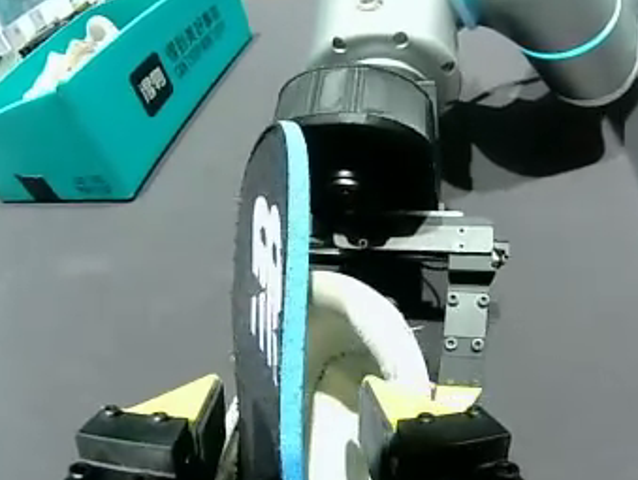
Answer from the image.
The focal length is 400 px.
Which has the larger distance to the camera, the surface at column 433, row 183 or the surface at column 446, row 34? That's the surface at column 446, row 34.
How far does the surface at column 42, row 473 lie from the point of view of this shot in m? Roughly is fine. The surface at column 42, row 473 sits about 0.20m away.
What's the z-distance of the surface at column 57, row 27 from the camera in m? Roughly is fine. About 1.80m.
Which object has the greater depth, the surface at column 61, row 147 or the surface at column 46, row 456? The surface at column 61, row 147, it's more distant.
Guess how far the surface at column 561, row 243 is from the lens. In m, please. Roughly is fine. About 0.25m from the camera.
